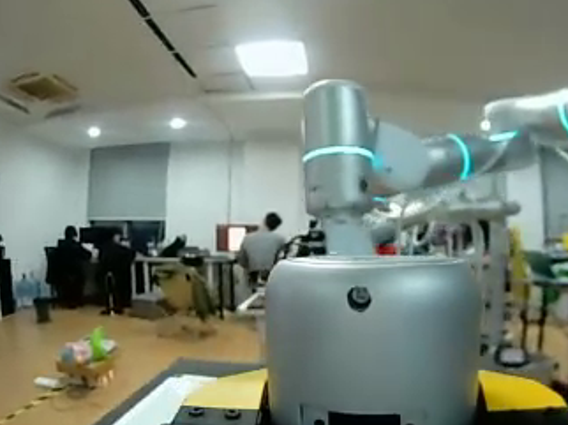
What's the depth to the spot at pixel (249, 96)?
Answer:
4.00 metres.
Give me the depth of the spot at pixel (96, 307).
Answer:
4.83 metres.
distance from camera to the spot at pixel (101, 316)?
Answer:
4.32 metres.
Work out how far the spot at pixel (74, 129) is from the camera's viewpoint.
Answer:
4.85 metres.
